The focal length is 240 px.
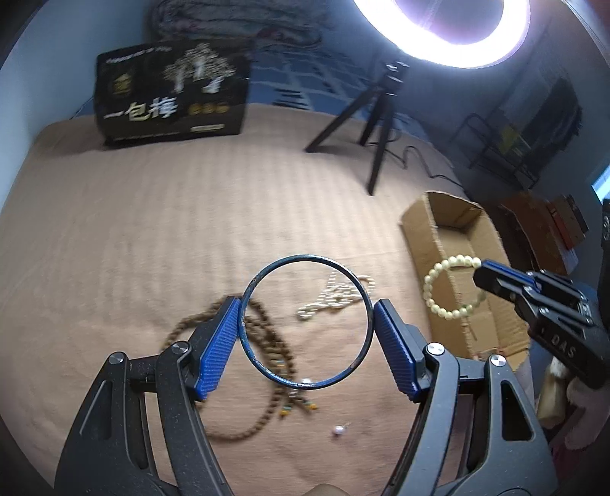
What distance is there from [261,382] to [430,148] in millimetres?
645

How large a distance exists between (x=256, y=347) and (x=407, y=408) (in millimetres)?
176

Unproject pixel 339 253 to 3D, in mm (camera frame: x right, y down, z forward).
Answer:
(38, 14, 269)

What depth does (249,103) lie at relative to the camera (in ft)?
1.304

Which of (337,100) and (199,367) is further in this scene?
(337,100)

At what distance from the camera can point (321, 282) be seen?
24.3 cm

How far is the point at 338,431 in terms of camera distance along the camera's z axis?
159mm

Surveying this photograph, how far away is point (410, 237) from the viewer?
0.971ft

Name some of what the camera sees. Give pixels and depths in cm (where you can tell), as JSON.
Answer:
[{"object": "thin blue bangle", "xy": [307, 323]}, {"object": "pale green bead bracelet", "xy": [454, 286]}, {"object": "loose pearl bead", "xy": [339, 431], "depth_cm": 16.0}, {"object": "tan blanket", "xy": [153, 236], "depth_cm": 21.3}]

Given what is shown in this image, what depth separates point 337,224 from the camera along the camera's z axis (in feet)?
0.960

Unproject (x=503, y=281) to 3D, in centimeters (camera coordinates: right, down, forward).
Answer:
(14.5, 2.9, 12.4)

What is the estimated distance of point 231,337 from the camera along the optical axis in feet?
0.321

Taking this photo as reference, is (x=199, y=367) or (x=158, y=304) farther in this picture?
(x=158, y=304)

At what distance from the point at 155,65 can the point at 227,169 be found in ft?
0.632

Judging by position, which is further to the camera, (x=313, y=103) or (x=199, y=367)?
(x=313, y=103)

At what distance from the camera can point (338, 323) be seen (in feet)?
0.733

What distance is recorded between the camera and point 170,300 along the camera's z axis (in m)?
0.187

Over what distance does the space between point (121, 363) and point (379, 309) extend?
0.116 metres
